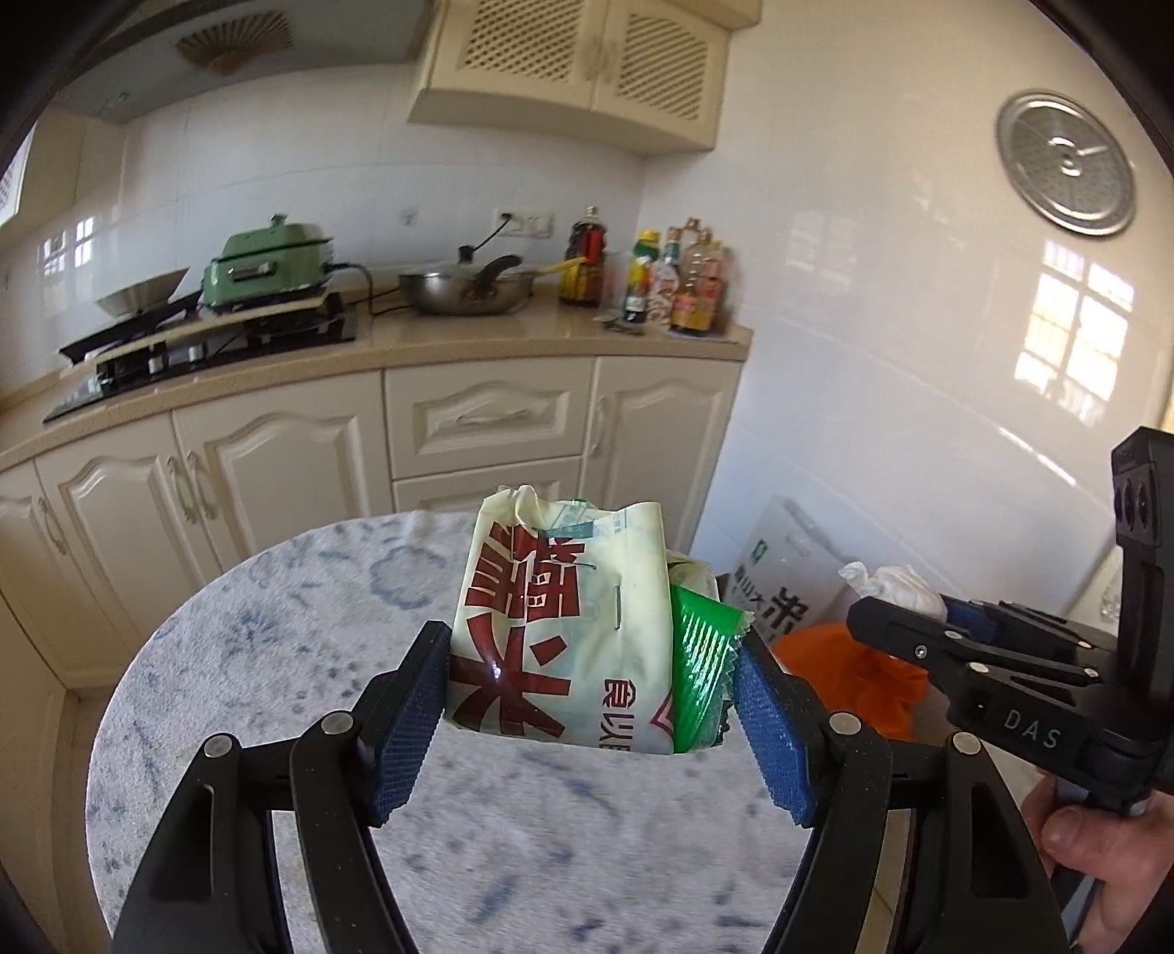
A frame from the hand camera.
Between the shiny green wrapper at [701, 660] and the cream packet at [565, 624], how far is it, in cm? 3.1
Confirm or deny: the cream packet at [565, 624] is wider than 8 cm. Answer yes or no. no
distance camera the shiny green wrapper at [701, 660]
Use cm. 9.3
